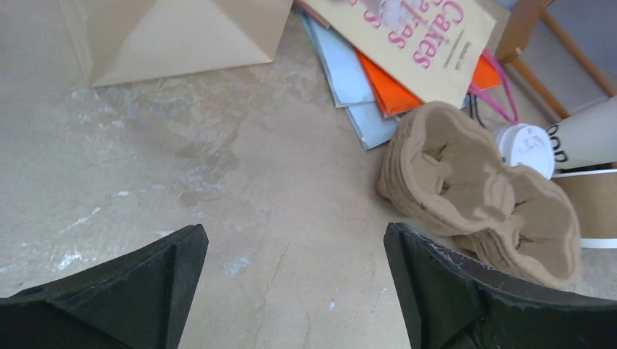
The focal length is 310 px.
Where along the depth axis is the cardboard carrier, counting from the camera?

27.1 cm

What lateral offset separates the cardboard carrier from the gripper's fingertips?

right: 15.4 cm

